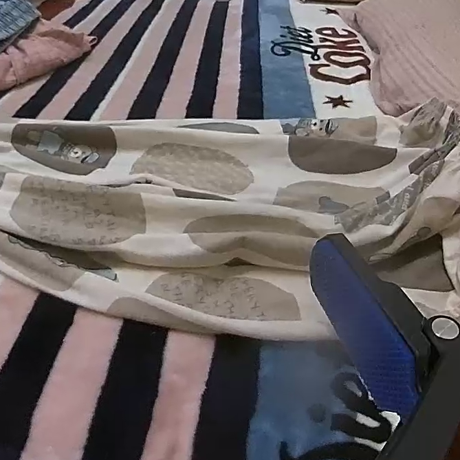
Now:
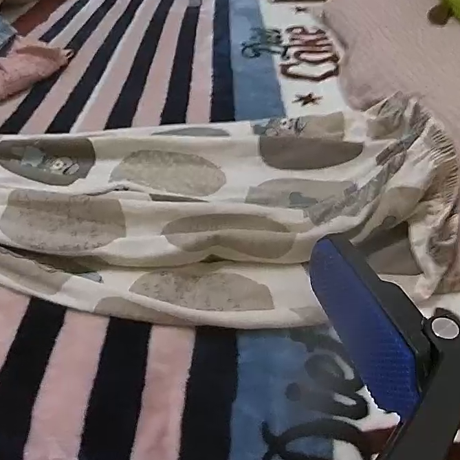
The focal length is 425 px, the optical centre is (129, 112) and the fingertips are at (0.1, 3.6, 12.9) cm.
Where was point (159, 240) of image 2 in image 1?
[181, 239]
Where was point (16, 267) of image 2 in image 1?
[25, 259]
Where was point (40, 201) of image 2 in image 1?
[55, 190]
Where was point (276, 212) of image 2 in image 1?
[306, 217]
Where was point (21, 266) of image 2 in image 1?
[31, 258]
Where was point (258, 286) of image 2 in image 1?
[285, 295]
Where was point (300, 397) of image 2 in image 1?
[324, 417]
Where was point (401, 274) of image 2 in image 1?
[432, 289]
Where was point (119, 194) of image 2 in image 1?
[141, 188]
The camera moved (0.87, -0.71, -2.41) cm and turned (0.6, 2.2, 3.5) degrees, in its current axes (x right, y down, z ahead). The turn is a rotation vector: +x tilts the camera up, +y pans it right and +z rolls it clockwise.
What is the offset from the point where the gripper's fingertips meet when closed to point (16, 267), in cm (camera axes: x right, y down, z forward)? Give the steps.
Match in image 1: (25, 259)
Lens distortion: too large to triangulate
Depth ~ 32.0 cm
Right of the camera ~ -9.2 cm
Down from the camera ~ 12.6 cm
From the fingertips = (right, down, depth) - fingertips = (-9.2, 12.6, 32.0) - (0.1, 3.6, 12.9) = (-9.3, 9.0, 19.1) cm
Between the fingers? no
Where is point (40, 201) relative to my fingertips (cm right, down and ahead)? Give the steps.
Match in image 1: (55, 190)
Lens distortion: small
Without the rotation = (55, 190) rotated by (-0.6, -2.2, -3.5) degrees = (43, 200)
Disparity in x = 43 - 40 = 3 px, too small to triangulate
Depth ~ 36.8 cm
Right of the camera ~ -7.9 cm
Down from the camera ~ 8.0 cm
From the fingertips = (right, down, depth) - fingertips = (-7.9, 8.0, 36.8) - (0.1, 3.6, 12.9) = (-8.0, 4.4, 23.9) cm
Between the fingers? no
